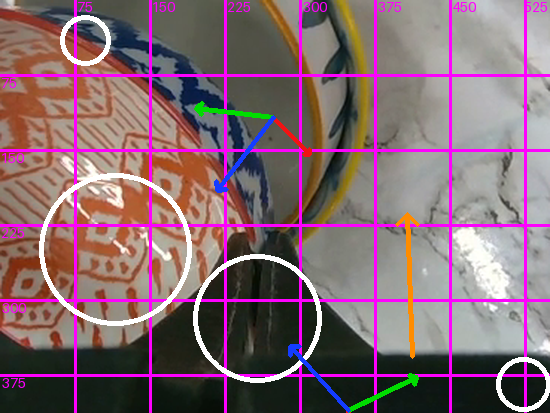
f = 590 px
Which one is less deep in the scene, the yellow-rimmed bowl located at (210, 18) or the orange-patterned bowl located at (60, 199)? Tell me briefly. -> It looks like the yellow-rimmed bowl is nearer.
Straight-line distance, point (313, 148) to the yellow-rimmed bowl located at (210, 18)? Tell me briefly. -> Straight line: 0.043 m.
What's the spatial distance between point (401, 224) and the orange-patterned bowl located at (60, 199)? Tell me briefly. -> 0.124 m
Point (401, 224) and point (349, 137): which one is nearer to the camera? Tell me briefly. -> Closer: point (349, 137)
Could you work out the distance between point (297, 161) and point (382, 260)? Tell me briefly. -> I'd say 0.088 m.
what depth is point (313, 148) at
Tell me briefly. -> Roughly 0.156 m from the viewpoint.
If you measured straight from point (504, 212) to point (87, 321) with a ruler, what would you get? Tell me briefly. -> 0.147 m or so.
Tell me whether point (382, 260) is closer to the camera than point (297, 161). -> no
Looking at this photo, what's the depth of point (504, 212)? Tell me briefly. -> It's roughly 0.207 m from the lens.
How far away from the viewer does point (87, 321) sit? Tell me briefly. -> It's 0.191 m away.
